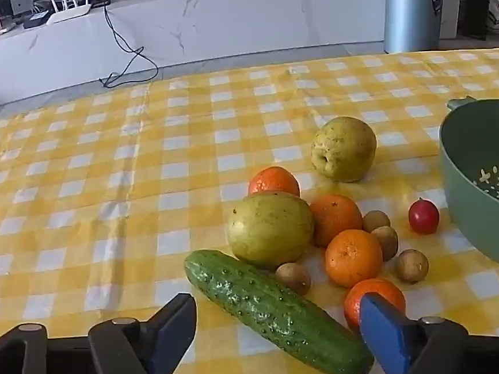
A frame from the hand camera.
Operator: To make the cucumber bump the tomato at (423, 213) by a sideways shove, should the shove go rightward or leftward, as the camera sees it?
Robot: rightward
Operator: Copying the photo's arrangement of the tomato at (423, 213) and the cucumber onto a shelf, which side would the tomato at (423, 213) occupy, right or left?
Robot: right
